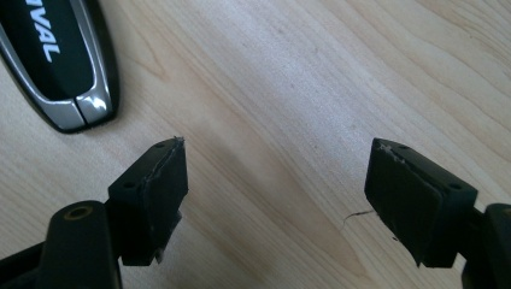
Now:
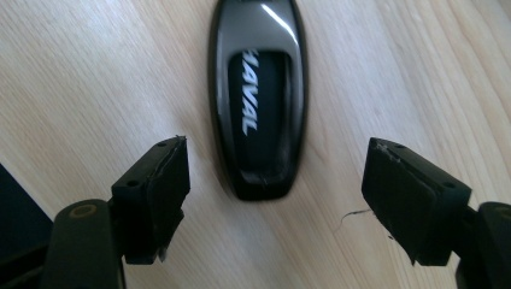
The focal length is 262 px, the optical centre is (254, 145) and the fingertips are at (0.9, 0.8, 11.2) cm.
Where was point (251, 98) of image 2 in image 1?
[43, 21]
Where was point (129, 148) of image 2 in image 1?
out of view
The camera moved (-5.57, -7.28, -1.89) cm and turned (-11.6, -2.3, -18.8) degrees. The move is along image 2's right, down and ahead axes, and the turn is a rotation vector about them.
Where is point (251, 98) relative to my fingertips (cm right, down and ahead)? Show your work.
In image 1: (43, 21)
Lens distortion: small
With the camera's turn undone = (43, 21) rotated by (11.6, 2.3, 18.8) degrees = (94, -118)
Shift in y = -118 - 98 = -216 px
Pixels from centre = -118 - 145 = -263 px
Depth = (focal length * move down - pixels from centre * move ahead) / shift = (262 * (-7.28) - (-263) * (-1.89)) / (-216) = (-1907.36 - 497.07) / (-216) = -2404.43 / (-216) = 11.1 cm
Right of the camera = (x - centre x) * depth / focal length = (251 - 254) * 11.1 / 262 = -0.1 cm
Down from the camera = (y - centre y) * depth / focal length = (98 - 145) * 11.1 / 262 = -2.0 cm
Offset = (right, down, depth) - fingertips = (-0.1, -2.0, 11.1) - (0.9, 0.8, 11.2) = (-1.0, -2.8, -0.1) cm
If I closed now, would that point be between the fingertips? no
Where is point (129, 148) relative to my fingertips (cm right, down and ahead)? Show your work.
In image 1: out of view, so can't triangulate
Depth ≈ 12.3 cm
Right of the camera = (x - centre x) * depth / focal length = (129 - 254) * 12.3 / 262 = -5.9 cm
Down from the camera = (y - centre y) * depth / focal length = (148 - 145) * 12.3 / 262 = 0.1 cm
Offset = (right, down, depth) - fingertips = (-5.9, 0.1, 12.3) - (0.9, 0.8, 11.2) = (-6.8, -0.7, 1.1) cm
If I closed now, would that point be between the fingertips? no
